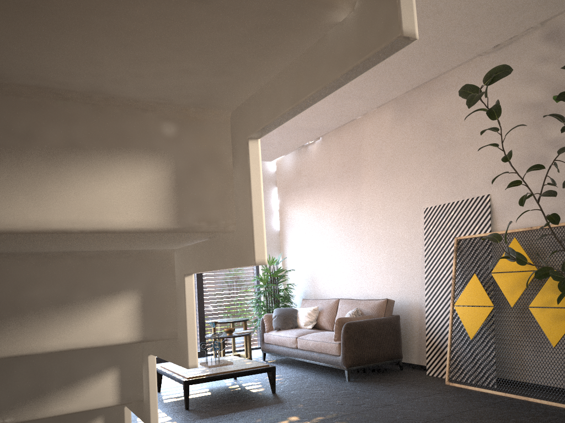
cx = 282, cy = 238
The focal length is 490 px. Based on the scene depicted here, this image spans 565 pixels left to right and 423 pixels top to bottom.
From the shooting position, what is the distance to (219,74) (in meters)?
0.57

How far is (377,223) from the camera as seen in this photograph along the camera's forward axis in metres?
6.88

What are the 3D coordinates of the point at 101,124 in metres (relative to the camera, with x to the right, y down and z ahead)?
(-0.23, -0.14, 0.61)

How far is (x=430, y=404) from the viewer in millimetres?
4526

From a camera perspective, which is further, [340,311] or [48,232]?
[340,311]

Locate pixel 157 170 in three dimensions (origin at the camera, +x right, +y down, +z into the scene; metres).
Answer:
(-0.16, -0.09, 0.64)

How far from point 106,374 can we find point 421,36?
174 inches

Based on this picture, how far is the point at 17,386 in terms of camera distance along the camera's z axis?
104 centimetres

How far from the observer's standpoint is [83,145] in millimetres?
595

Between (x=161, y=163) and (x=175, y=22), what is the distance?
0.22 meters

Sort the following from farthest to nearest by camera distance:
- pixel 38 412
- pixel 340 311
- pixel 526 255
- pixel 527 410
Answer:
pixel 340 311 → pixel 526 255 → pixel 527 410 → pixel 38 412

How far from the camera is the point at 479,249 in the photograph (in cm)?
531

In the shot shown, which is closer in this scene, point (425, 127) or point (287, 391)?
point (287, 391)

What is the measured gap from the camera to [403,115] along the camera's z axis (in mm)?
6406

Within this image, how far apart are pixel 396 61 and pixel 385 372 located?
369 cm

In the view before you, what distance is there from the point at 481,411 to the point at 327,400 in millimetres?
1461

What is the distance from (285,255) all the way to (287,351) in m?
2.57

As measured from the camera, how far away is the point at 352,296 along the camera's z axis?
7384 millimetres

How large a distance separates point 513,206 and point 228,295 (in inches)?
208

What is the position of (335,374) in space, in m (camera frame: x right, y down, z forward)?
(0.68, 1.73, 6.21)

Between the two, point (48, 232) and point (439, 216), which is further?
point (439, 216)

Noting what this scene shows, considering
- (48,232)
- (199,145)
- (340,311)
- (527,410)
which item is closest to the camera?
(48,232)

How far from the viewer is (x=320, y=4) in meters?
0.43
